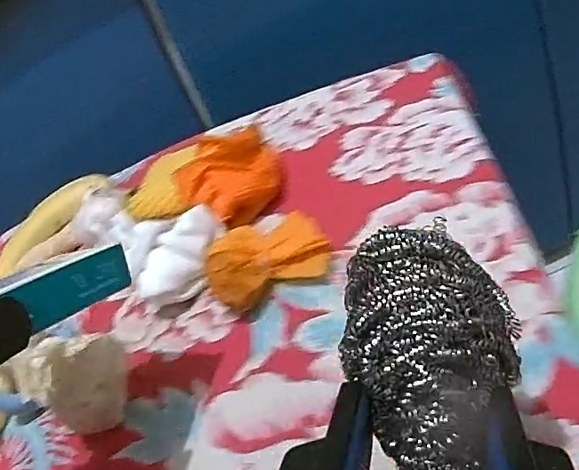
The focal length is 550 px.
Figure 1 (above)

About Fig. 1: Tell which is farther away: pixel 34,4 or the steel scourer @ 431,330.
Pixel 34,4

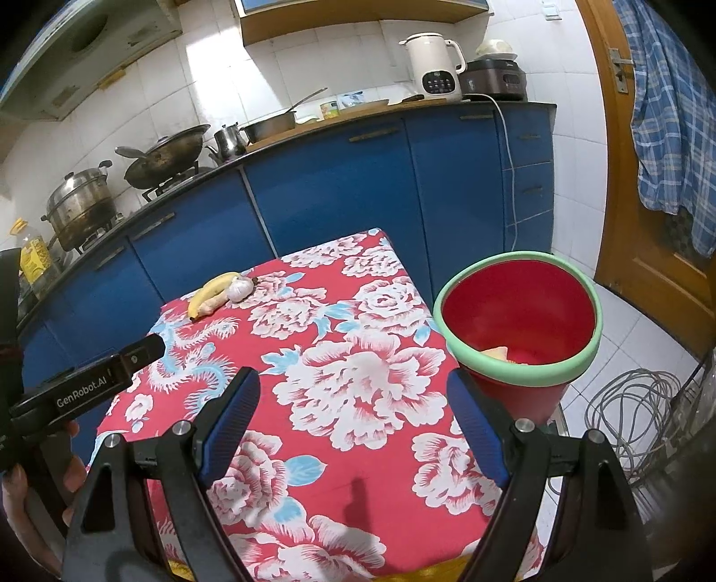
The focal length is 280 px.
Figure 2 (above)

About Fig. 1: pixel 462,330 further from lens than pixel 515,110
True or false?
False

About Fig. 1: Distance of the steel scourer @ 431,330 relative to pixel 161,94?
0.597 m

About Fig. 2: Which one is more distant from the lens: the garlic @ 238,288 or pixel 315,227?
Pixel 315,227

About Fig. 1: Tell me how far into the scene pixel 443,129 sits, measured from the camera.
0.345 m

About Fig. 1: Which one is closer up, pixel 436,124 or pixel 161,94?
Pixel 436,124

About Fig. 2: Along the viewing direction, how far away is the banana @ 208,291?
0.505 m

